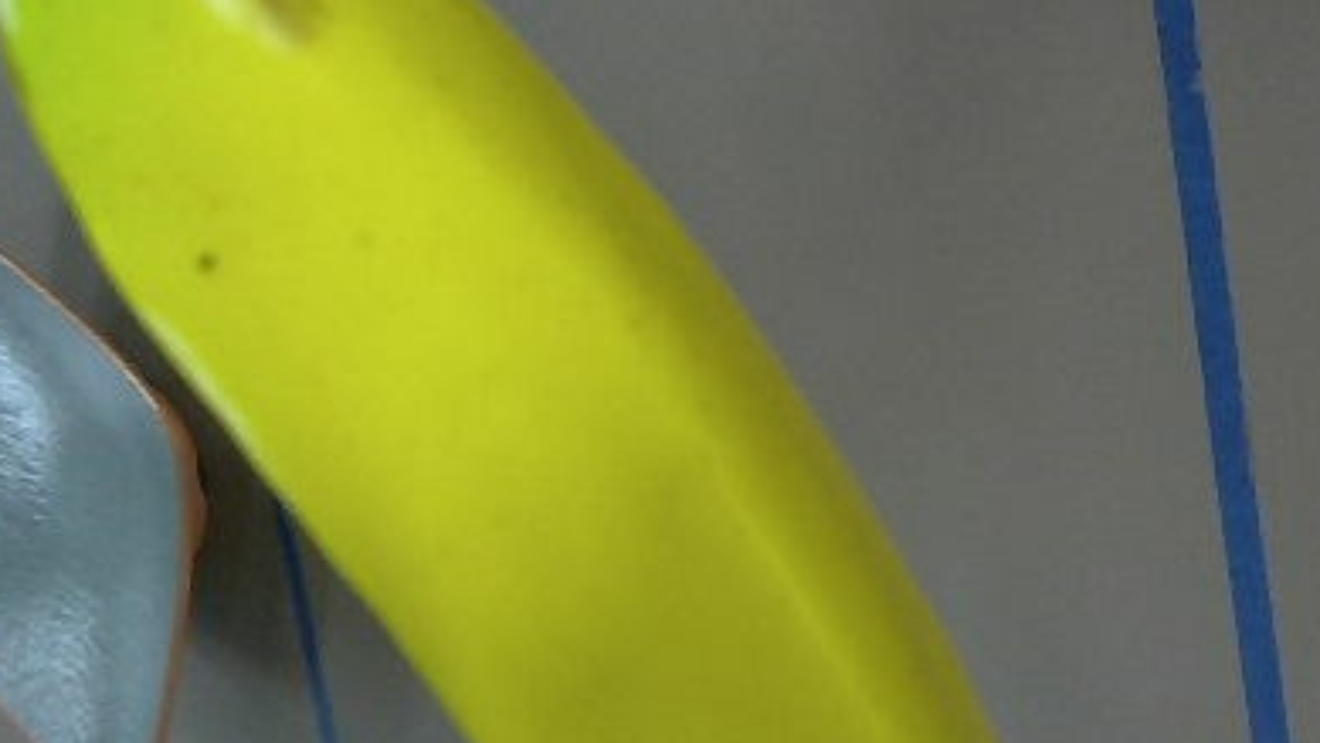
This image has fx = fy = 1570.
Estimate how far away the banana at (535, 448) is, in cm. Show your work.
True span: about 3.6 cm
Edges: (345, 580), (742, 306)
Apparent span = sqrt((742 - 345)^2 + (580 - 306)^2) = 482 px
Distance from the camera = focal length * true span / apparent span = 1570 * 3.6 / 482 = 11.7 cm
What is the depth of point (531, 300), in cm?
11.2
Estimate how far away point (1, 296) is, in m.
0.564
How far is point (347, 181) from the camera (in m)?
0.111
